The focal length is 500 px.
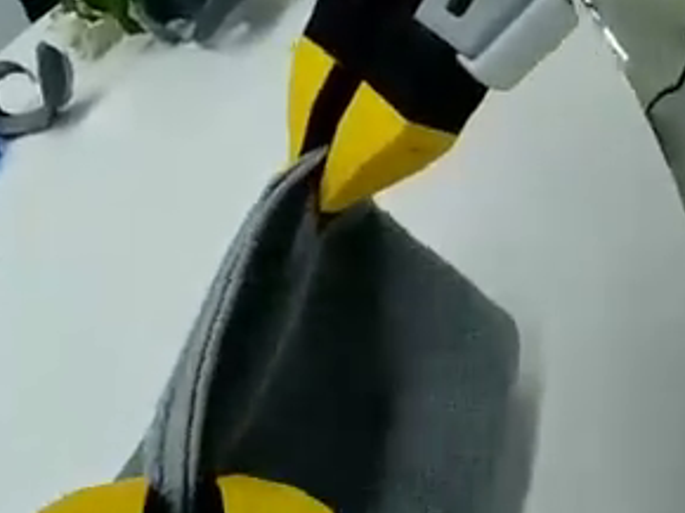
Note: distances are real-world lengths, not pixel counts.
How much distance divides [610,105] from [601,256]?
0.18 m

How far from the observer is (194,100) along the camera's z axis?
50.9 centimetres

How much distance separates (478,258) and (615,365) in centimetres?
11.1

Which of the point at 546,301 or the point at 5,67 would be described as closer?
the point at 546,301

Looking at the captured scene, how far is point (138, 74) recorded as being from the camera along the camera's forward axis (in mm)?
593

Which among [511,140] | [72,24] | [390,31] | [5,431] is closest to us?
[390,31]

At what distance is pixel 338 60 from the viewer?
0.14m

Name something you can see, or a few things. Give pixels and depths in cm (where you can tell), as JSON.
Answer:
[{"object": "white table", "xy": [8, 384], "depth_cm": 29.2}, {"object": "grey band", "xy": [12, 98]}, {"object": "grey towel", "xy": [395, 384], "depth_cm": 18.5}]

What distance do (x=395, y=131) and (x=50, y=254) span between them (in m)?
0.36

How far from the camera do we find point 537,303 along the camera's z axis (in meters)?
0.28

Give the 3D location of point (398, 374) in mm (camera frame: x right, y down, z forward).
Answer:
(22, 44, 186)

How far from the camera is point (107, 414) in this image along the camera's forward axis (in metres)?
0.27

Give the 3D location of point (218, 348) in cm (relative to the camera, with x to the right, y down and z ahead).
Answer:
(-3.0, 2.3, 11.9)

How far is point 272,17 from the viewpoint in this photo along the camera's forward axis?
0.63m

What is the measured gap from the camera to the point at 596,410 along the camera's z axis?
23.6 cm

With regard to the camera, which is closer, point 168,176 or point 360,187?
point 360,187

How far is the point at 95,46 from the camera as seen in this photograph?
0.66m

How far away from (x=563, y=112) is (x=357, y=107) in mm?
336
